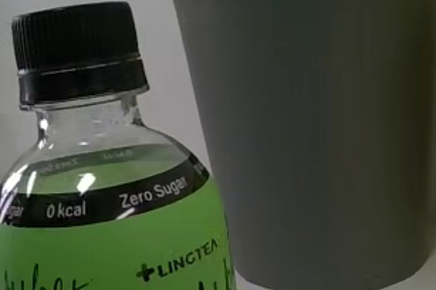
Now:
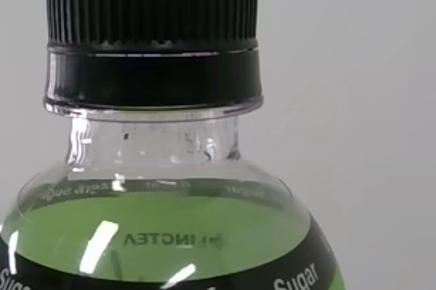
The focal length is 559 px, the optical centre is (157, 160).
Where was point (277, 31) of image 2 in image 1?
out of view
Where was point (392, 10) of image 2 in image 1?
out of view
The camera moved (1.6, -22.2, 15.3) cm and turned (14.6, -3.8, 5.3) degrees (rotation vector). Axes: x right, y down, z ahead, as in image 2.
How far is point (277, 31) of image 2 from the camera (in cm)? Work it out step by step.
In image 1: out of view, so can't triangulate
Depth by eye ≈ 38.9 cm
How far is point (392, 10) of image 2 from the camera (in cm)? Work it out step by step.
In image 1: out of view, so can't triangulate
Depth by eye ≈ 33.9 cm
